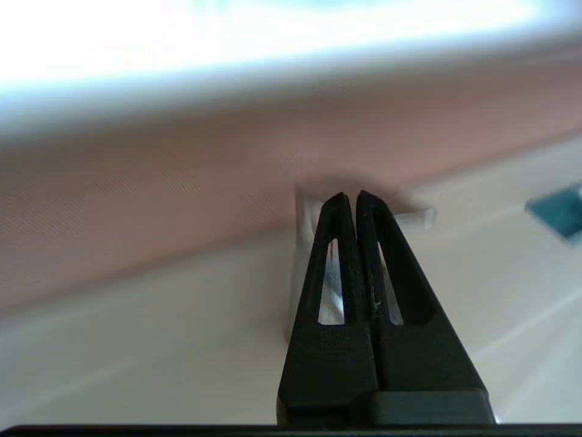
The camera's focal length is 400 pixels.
Of the two, point (x=549, y=368) and point (x=123, y=277), which one is farther back? Tell me briefly. The more distant is point (x=549, y=368).
Check if point (x=511, y=36) is closer to camera than point (x=360, y=58). no
closer to camera: point (x=207, y=95) or point (x=203, y=193)? Tell me briefly. That would be point (x=207, y=95).
